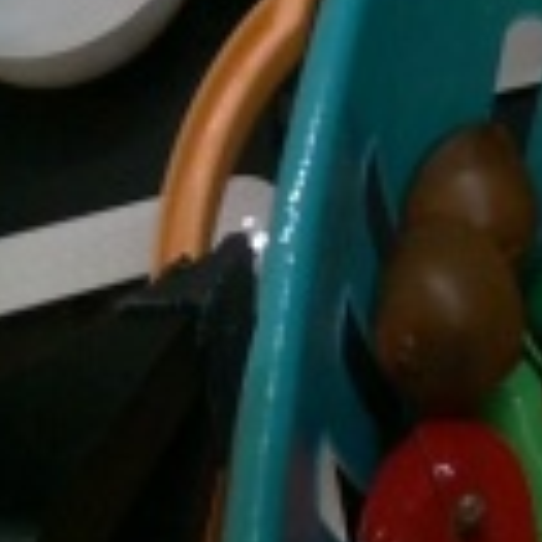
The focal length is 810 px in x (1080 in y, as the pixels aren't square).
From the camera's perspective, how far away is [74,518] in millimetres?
84

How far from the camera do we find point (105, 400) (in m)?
0.096

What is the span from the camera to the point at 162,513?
12.0cm

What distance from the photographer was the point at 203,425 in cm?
12.6

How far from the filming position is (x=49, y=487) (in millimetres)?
81

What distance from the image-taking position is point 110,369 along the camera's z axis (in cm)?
10.3

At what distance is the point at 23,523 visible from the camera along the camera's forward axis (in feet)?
0.256

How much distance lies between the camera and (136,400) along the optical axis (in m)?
0.097
